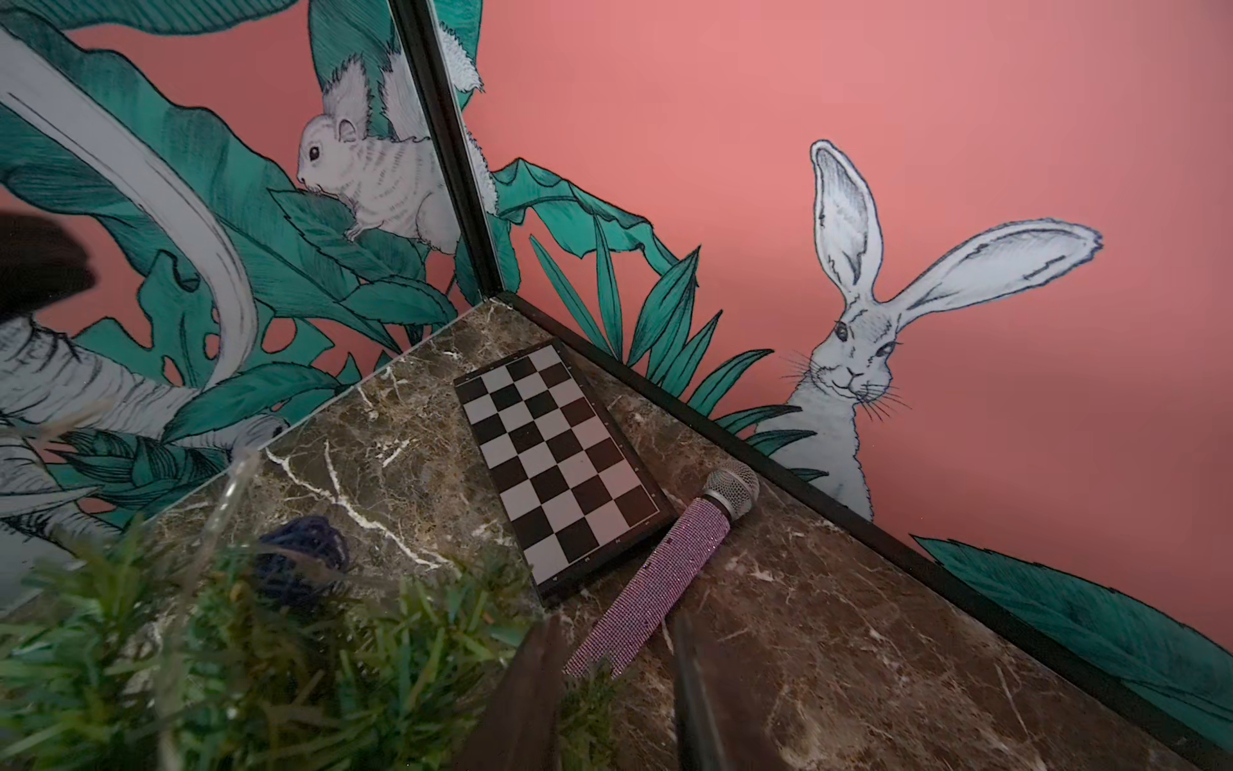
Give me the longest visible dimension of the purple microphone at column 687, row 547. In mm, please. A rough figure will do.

approximately 202 mm

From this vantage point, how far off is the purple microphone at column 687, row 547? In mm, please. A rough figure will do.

approximately 382 mm

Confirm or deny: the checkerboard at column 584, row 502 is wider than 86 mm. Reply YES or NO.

YES

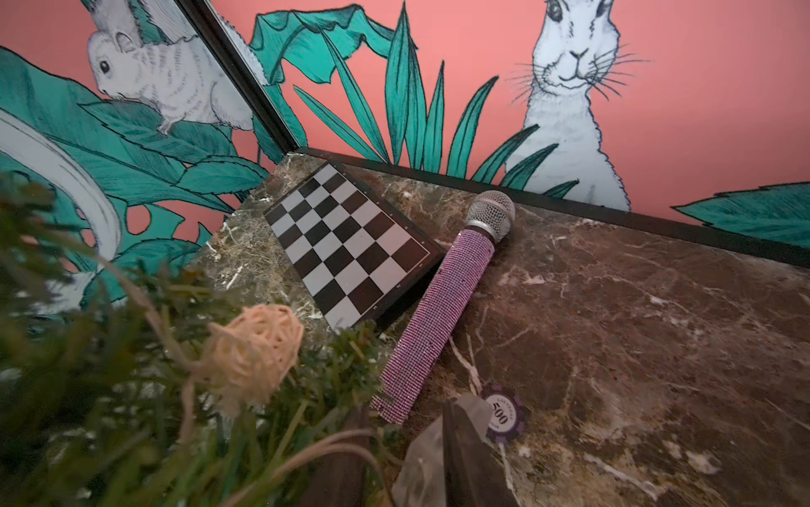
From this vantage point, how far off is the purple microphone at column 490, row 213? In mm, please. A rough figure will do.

approximately 289 mm

